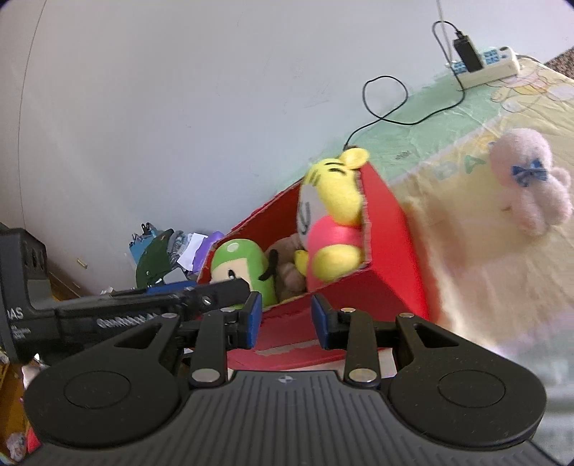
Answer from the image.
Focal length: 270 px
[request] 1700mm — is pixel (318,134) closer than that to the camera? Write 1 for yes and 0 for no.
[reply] 1
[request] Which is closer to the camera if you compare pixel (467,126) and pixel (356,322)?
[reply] Pixel (356,322)
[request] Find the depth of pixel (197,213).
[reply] 956mm
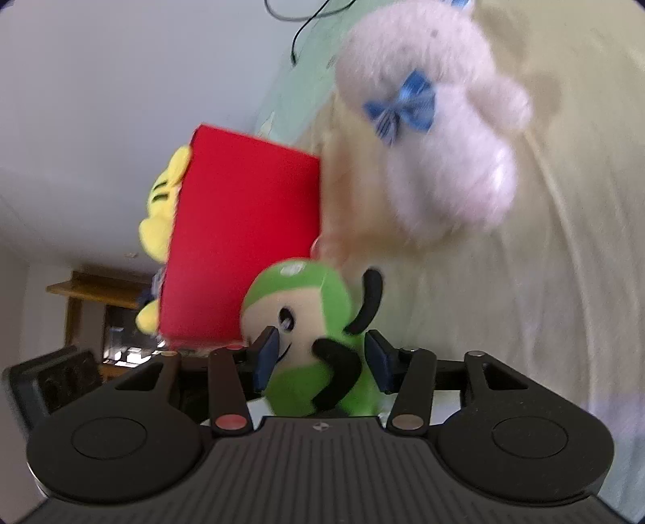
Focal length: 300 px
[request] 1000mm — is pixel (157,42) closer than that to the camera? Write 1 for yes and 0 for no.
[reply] 1
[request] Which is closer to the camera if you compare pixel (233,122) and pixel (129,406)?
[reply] Pixel (129,406)
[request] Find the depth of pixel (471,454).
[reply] 43mm
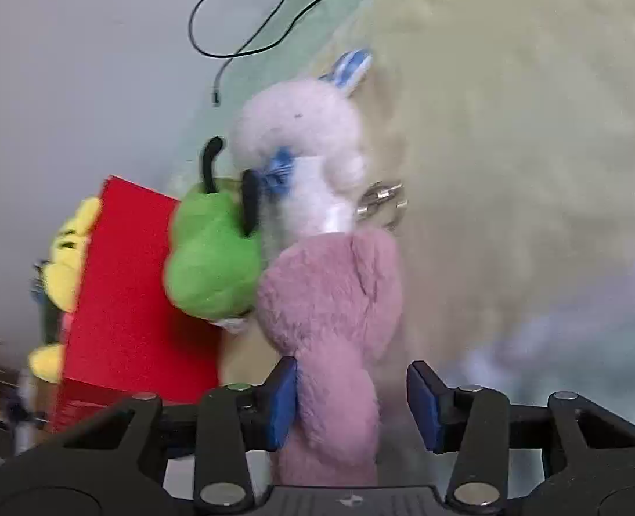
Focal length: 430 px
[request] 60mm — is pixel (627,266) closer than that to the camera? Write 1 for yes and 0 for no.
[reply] 0
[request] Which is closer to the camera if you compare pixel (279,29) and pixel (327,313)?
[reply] Pixel (327,313)
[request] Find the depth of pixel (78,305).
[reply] 290mm
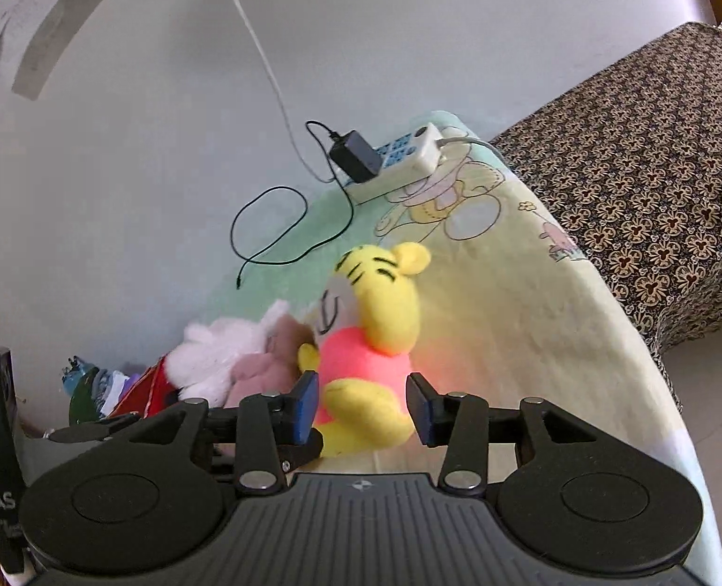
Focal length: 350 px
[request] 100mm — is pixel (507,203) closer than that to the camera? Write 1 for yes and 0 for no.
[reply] 0
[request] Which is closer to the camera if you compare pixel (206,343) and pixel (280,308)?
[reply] Pixel (206,343)
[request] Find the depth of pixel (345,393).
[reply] 193mm
